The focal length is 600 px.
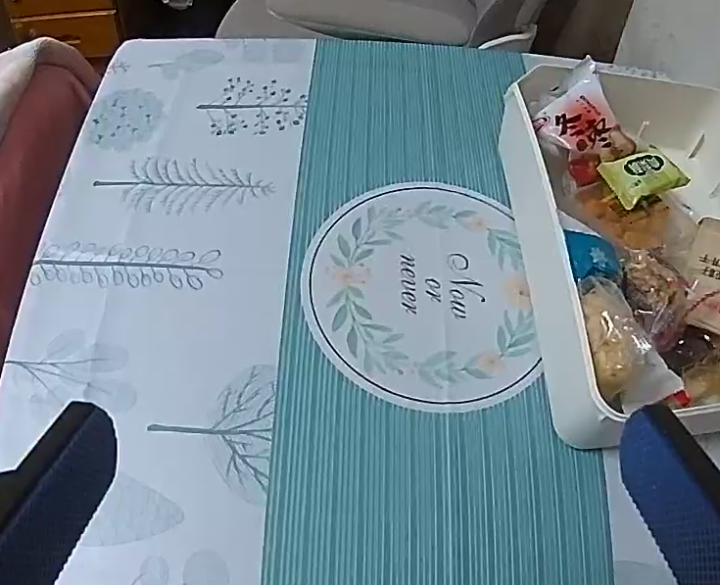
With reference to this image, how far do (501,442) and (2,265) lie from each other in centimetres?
61.7

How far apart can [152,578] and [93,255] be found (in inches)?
10.17

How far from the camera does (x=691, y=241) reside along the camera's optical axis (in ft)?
1.451

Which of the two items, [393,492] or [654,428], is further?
[393,492]

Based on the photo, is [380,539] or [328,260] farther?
[328,260]

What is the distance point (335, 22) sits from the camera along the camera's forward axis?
0.615 metres

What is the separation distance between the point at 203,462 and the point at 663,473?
0.338m

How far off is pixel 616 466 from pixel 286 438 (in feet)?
0.768

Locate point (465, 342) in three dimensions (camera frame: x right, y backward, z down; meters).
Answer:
(0.078, -0.442, 0.037)

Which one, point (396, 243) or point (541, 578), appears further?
point (396, 243)

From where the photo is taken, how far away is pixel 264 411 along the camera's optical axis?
0.405 metres

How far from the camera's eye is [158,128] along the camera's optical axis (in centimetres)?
53.3

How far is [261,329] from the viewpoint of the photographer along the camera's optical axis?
0.436 metres

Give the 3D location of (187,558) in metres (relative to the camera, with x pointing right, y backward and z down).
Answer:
(-0.109, -0.348, 0.171)

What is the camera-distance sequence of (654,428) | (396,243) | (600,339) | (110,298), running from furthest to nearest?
(396,243), (110,298), (600,339), (654,428)

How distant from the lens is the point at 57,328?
422mm

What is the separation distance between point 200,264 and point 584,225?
1.005 feet

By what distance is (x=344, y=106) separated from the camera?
22.20 inches

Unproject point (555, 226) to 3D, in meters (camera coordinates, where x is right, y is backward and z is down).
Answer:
(0.131, -0.387, -0.042)

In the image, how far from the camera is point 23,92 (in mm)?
701

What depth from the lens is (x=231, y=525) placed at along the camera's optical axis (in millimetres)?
362

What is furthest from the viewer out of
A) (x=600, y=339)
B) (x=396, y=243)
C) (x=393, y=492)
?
(x=396, y=243)

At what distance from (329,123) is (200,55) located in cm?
17.6
